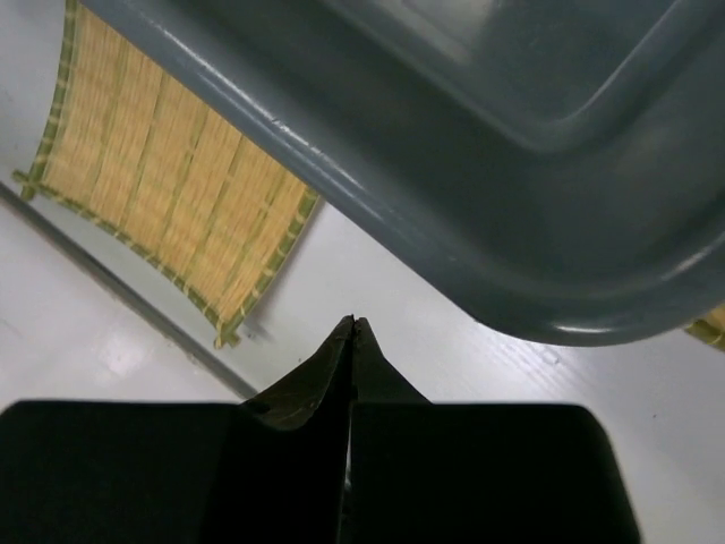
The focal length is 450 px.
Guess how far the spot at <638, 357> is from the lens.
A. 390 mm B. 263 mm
B

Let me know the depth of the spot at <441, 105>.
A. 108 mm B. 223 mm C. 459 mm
B

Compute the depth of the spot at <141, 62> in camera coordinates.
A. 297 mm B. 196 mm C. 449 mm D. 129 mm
A

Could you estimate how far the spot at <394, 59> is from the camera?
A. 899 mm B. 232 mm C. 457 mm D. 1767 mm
B

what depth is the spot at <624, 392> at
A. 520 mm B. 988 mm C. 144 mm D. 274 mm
D

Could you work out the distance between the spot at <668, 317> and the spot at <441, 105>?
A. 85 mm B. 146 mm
B

